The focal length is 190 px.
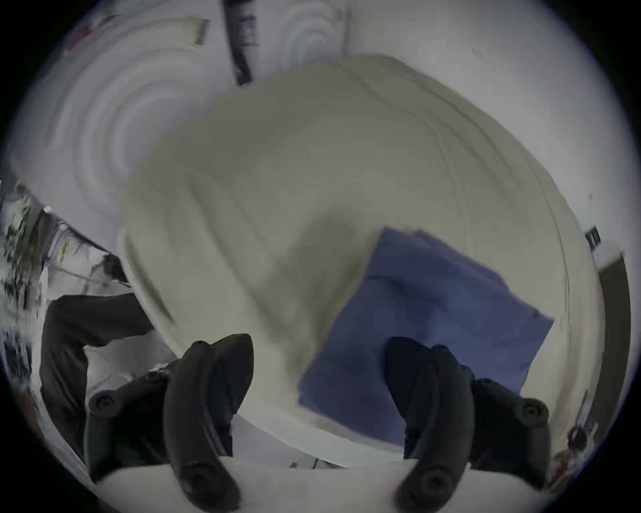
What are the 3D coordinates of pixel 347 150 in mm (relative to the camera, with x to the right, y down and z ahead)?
(35, -141, 225)

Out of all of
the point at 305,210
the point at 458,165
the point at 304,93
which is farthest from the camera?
the point at 304,93

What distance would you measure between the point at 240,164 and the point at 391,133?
229mm

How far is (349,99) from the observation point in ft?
0.89

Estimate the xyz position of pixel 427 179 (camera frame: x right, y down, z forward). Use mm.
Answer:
(145, -106, 218)

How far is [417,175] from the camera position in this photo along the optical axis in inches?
8.65

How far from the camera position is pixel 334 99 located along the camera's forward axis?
0.27 m

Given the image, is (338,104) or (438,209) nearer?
(438,209)

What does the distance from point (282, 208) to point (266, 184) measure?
4.1cm

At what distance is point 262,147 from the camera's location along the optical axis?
226 millimetres

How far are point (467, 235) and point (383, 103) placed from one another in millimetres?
299

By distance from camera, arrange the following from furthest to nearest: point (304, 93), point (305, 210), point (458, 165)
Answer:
point (304, 93) > point (458, 165) > point (305, 210)

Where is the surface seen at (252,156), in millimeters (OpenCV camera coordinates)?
(-93, -136, 223)

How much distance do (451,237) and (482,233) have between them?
6.0 centimetres

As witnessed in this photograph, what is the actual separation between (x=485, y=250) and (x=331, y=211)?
21.2cm

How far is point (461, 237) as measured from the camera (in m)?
0.19

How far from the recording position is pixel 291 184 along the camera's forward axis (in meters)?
0.21

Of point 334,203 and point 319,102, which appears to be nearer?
point 334,203

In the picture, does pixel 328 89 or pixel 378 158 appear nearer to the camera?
pixel 378 158

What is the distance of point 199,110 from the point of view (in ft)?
0.88

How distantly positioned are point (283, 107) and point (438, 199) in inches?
11.06

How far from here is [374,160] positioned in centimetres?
22.2

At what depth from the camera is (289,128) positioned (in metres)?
0.23
